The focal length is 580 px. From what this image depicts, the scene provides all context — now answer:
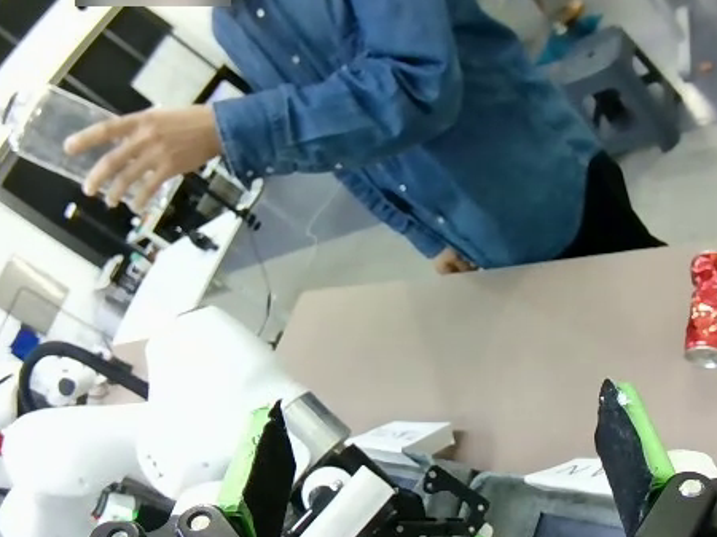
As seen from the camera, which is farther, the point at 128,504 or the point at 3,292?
the point at 3,292

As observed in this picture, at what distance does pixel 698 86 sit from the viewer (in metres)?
1.965

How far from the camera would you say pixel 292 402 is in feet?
1.483

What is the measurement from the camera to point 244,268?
4.287m

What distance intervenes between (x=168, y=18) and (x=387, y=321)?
20.882 ft

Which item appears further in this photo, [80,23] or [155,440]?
[80,23]

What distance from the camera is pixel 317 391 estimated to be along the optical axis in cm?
115.3

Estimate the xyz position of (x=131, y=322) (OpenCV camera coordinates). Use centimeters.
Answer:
(-112.5, 26.3, 272.2)

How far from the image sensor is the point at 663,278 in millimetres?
661

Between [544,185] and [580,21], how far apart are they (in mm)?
2439

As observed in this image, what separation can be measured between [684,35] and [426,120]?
220.5 centimetres

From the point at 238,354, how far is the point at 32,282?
5837 millimetres

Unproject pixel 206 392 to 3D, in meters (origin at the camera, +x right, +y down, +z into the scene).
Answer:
(-0.124, 0.099, 0.453)

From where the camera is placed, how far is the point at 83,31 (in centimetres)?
550.7

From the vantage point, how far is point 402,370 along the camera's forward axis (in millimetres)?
983

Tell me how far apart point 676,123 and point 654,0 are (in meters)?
0.914

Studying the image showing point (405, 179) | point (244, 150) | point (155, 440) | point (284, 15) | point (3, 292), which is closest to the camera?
point (155, 440)

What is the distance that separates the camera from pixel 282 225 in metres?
4.151

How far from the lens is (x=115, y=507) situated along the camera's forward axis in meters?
1.860

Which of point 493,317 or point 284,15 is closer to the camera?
point 284,15

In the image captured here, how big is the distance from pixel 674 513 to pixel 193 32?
7194 millimetres

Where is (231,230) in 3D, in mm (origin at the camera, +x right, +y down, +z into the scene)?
(-492, -147, 2218)

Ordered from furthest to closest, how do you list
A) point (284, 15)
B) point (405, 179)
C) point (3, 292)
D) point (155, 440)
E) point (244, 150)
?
point (3, 292), point (405, 179), point (284, 15), point (244, 150), point (155, 440)
